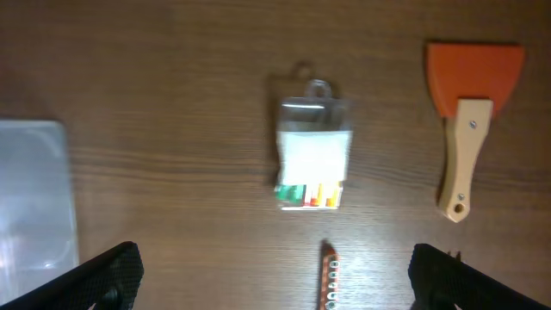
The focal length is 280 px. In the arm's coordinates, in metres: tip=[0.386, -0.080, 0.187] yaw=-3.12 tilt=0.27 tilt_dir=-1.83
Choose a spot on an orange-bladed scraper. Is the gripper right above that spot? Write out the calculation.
Orange-bladed scraper: pixel (473, 71)
Where the gripper would land: (259, 155)
Gap right in the picture ≈ 0.214 m
Gap up in the picture ≈ 0.084 m
Picture right, in the arm's axes = (cos(yaw), sin(yaw)) = (cos(-3.12), sin(-3.12)) = (-1.000, -0.022)
Picture up, in the arm's axes = (-sin(yaw), cos(yaw)) = (0.022, -1.000)
Move = gap right · picture right + gap up · picture up = 0.214 · (-1.000, -0.022) + 0.084 · (0.022, -1.000) = (-0.212, -0.089) m
New position = tip + move = (0.386, -0.080) + (-0.212, -0.089) = (0.174, -0.169) m
Length of the move = √((-0.212)² + (-0.089)²) = 0.230 m
Lined up (within 0.02 m)? 0.230 ≥ 0.02, so no
